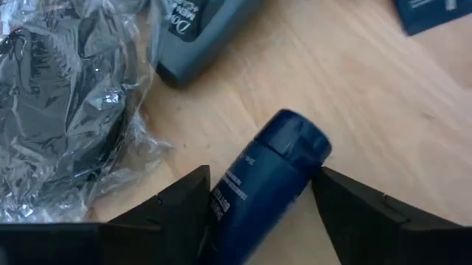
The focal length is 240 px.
Measured from the gripper's fingertips, the farther of the blue packet @ (435, 11) and the dark blue bottle @ (269, 177) is the blue packet.
Carrying the dark blue bottle @ (269, 177) to the wrapped puck @ (60, 96) means a horizontal move to the left in the frame.
If the grey bottle @ (200, 30) were picked up and set down at the blue packet @ (435, 11), it would have traveled across the image to the right.
